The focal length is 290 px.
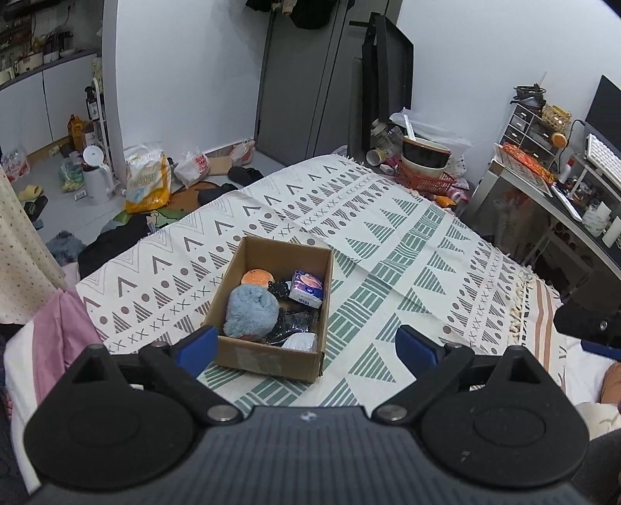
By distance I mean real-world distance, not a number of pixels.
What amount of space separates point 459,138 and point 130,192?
1388 mm

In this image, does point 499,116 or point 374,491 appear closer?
point 374,491

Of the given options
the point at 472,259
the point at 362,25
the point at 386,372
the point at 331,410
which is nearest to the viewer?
the point at 331,410

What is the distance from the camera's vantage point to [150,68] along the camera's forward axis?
95.9cm

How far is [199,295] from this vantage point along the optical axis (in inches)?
18.83

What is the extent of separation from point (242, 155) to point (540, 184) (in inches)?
58.74

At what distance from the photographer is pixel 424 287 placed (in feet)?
1.795

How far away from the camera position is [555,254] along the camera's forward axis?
36.76 inches

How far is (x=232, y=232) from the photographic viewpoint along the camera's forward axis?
1.945ft

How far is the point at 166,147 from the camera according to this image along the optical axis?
130.6cm

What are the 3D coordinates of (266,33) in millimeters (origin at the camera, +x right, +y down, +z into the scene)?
(-241, -1312, 1300)

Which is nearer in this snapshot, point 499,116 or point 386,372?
point 386,372

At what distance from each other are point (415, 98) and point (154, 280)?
1.196 metres

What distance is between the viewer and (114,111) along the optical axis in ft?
3.278

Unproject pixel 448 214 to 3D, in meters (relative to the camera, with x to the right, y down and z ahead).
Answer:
(0.417, -0.132, 0.777)

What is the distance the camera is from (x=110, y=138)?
45.83 inches

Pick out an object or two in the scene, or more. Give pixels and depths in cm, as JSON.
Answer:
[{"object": "fluffy blue plush", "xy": [252, 311], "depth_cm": 38.1}, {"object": "box", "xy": [272, 359], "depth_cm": 33.9}]

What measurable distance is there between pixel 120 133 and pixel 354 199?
1.134 m
